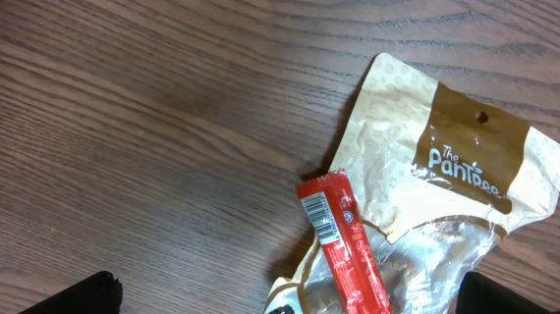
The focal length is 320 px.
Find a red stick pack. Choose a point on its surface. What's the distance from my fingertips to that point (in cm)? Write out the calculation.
Where the fingertips would meet: pixel (280, 290), depth ~ 9.5 cm
Red stick pack: pixel (355, 265), depth ~ 20.2 cm
Ahead = object depth - fingertip depth = 20.2 - 9.5 = 10.7 cm
Right of the fingertips ~ 4.6 cm
Down from the fingertips ~ 2.2 cm
Total distance = sqrt(ahead**2 + right**2 + down**2) = sqrt(10.7**2 + 4.6**2 + 2.2**2) = 11.9 cm
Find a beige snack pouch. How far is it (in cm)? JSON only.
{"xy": [459, 168], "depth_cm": 19.2}
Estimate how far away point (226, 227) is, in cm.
22.9
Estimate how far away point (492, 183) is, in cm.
19.6
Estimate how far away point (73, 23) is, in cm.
19.0
